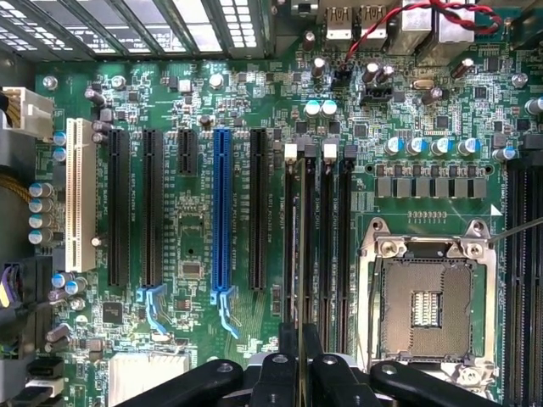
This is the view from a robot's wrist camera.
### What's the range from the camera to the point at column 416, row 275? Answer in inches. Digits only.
7.4

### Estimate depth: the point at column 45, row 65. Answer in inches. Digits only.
7.8

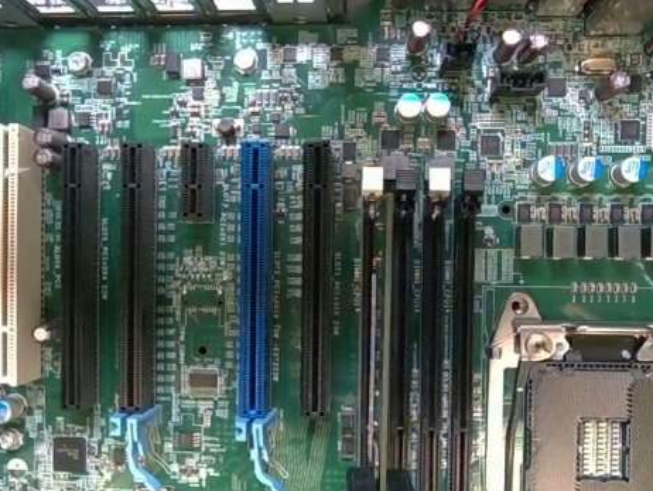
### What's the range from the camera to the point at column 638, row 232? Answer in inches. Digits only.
7.0

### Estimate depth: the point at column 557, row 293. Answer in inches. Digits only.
7.3

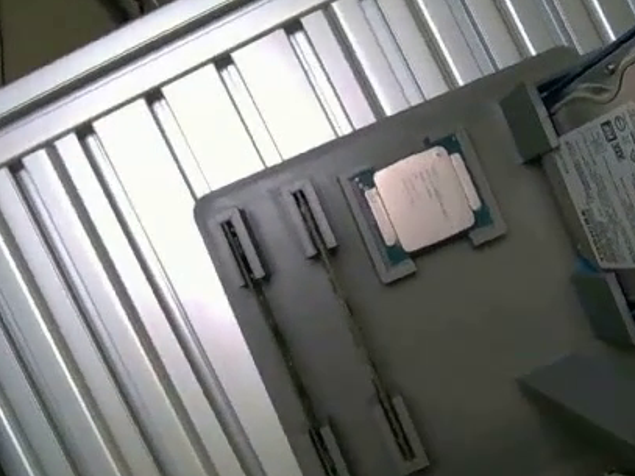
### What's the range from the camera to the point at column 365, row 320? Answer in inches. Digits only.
12.0

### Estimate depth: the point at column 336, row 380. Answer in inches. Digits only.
11.9

